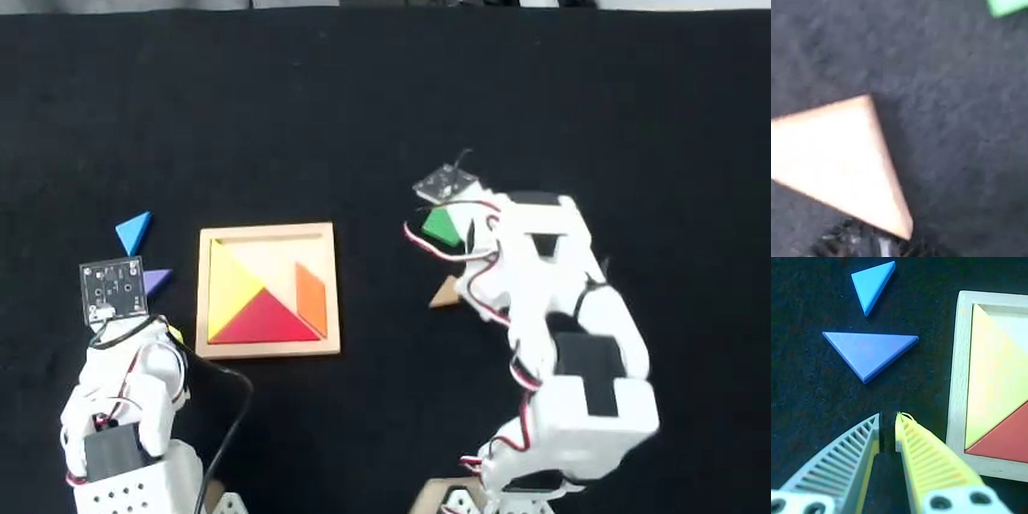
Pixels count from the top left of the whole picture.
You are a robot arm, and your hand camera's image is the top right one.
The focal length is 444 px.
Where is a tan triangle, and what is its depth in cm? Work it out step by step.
Position in the image: (823, 160)
Edges: (810, 196), (854, 97)
Size in the image = √((854 - 810)² + (196 - 97)²) = 108 px
Physical size ≈ 2.4 cm
Distance = focal length · physical size / size in the image = 444 · 2.4 / 108 = 9.9 cm
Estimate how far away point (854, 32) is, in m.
0.09
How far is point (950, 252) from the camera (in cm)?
10.8
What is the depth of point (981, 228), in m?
0.11
